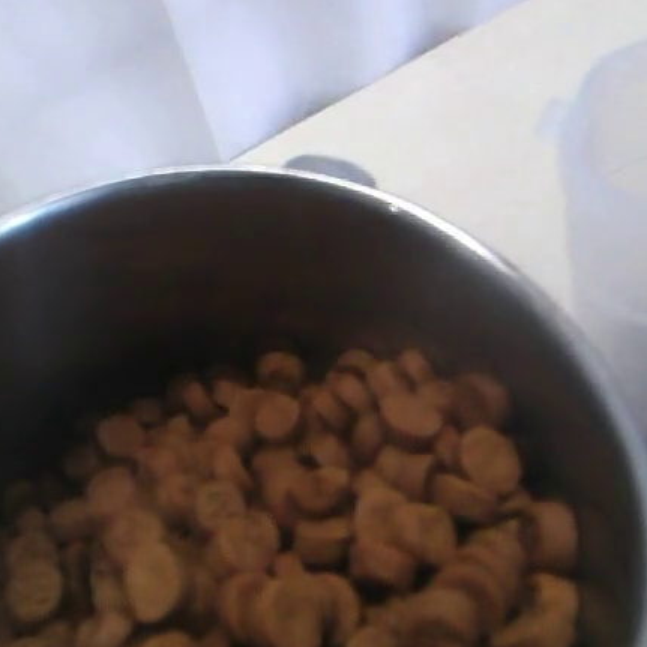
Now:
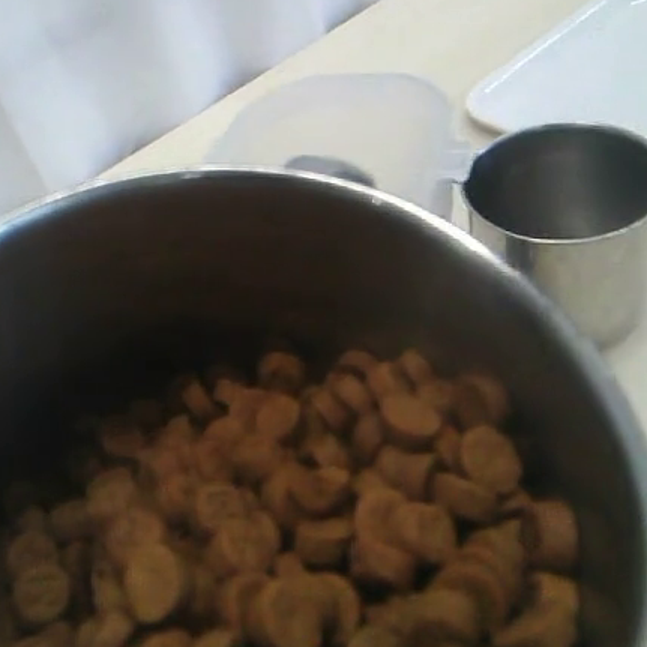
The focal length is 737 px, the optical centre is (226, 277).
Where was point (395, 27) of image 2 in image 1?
out of view
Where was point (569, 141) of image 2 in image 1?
out of view
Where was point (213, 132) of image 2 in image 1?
[404, 97]
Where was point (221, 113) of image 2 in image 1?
[412, 75]
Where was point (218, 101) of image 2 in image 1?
[408, 61]
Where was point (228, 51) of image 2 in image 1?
[429, 4]
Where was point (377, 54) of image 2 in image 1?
[606, 15]
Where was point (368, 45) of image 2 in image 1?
[593, 4]
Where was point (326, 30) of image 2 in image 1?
out of view
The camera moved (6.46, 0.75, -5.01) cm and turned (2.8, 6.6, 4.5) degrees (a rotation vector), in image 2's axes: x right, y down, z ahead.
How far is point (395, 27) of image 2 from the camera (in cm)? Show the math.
Same point in image 1: out of view, so can't triangulate
Estimated depth ~ 62.1 cm
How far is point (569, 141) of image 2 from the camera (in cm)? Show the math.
Same point in image 1: out of view, so can't triangulate
Estimated depth ~ 36.6 cm
